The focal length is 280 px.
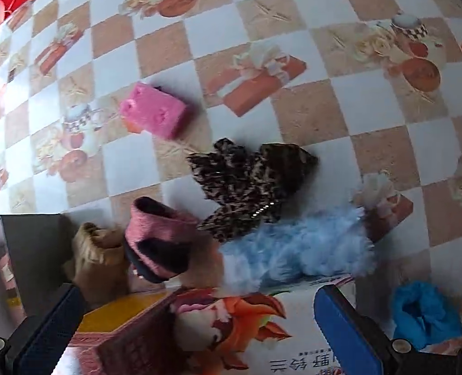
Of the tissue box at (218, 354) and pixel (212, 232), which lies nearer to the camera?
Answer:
The tissue box at (218, 354).
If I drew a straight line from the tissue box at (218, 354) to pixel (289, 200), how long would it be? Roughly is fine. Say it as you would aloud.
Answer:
Six inches.
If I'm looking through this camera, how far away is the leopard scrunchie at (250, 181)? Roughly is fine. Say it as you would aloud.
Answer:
Ten inches.
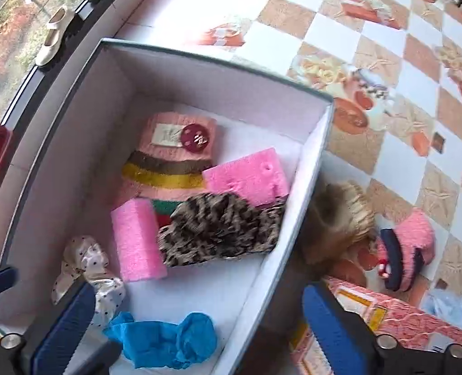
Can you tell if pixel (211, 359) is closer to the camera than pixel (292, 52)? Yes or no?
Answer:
Yes.
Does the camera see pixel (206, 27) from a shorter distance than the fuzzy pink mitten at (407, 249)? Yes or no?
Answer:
No.
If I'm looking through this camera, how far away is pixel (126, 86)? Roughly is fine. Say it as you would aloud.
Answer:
Eleven inches.
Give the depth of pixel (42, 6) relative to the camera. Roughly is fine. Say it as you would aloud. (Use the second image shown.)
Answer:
Seventy-two inches.
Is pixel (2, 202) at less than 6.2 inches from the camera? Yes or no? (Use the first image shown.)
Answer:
No.
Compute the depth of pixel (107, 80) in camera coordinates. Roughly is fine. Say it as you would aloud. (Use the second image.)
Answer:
Ten inches.
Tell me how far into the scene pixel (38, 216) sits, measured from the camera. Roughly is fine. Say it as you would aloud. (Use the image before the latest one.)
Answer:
Eleven inches.
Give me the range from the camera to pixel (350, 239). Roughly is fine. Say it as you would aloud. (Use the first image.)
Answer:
Eight inches.
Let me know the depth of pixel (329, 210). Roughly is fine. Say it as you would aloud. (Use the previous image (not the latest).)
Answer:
Ten inches.
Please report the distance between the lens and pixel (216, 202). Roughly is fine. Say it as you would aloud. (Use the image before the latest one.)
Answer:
Eleven inches.
